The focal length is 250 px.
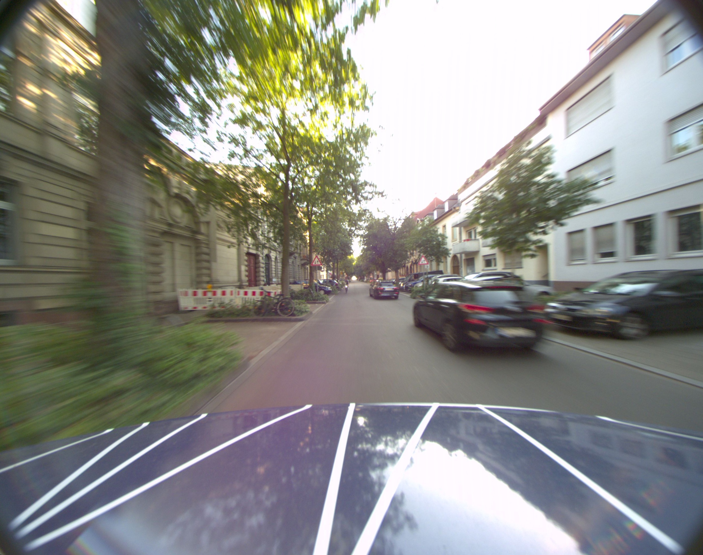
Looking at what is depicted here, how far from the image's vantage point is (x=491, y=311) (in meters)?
4.19

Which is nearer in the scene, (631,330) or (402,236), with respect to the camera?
(631,330)

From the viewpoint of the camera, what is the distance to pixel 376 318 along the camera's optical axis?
407 inches

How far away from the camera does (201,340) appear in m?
4.02

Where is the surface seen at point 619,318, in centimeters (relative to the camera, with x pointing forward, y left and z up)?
(531, -573, -82)

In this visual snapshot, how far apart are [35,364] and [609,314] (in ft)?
31.7

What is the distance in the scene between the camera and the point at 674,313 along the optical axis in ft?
17.4

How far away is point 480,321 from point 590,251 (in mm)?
12164

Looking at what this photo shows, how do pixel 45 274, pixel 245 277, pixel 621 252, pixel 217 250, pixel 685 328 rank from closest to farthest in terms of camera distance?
pixel 685 328 < pixel 45 274 < pixel 621 252 < pixel 217 250 < pixel 245 277

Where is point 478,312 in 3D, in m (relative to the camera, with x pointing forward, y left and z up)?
(4.40, -2.24, -0.57)

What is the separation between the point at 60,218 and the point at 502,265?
75.8 feet

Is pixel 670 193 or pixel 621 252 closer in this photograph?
pixel 670 193

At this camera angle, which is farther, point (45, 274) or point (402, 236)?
point (402, 236)

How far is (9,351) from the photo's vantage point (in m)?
3.23

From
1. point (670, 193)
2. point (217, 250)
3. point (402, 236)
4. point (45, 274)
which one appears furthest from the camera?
point (402, 236)

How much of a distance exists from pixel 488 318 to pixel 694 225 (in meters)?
17.4

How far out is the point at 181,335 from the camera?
13.4 ft

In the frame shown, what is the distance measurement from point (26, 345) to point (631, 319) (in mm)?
10971

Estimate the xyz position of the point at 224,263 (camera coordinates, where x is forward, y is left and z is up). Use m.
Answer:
(16.05, 8.36, 1.11)

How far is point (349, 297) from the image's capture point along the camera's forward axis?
21.7 m

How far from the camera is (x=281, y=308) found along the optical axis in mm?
9438

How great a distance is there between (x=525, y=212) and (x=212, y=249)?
15279 millimetres

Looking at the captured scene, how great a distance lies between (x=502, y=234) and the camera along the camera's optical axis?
28.6 feet
